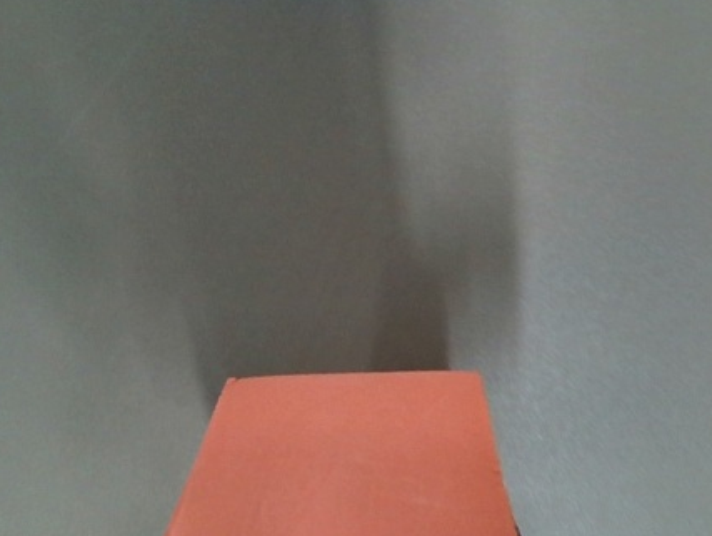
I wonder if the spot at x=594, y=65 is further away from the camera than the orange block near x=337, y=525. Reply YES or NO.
YES

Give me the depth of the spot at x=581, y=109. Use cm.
17.4

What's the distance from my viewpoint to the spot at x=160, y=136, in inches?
7.2

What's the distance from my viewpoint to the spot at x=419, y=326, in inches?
7.4

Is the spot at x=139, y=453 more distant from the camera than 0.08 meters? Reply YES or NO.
YES

